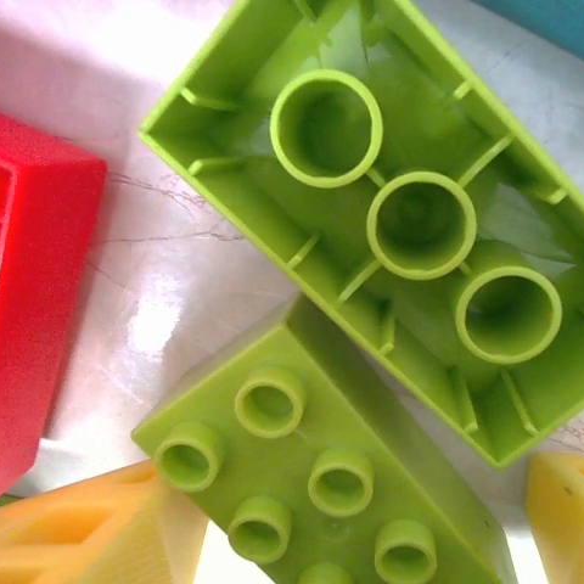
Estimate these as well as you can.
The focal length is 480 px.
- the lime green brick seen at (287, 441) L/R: Left
